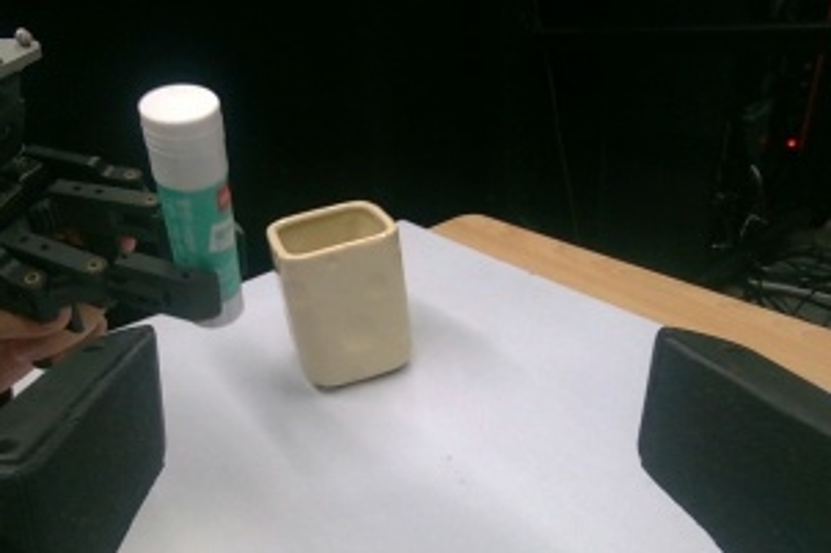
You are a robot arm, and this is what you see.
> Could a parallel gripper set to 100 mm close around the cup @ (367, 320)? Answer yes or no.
yes
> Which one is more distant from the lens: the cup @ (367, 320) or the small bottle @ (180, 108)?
the cup
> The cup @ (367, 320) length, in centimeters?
13.0 cm
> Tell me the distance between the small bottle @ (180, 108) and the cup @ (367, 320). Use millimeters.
233 mm
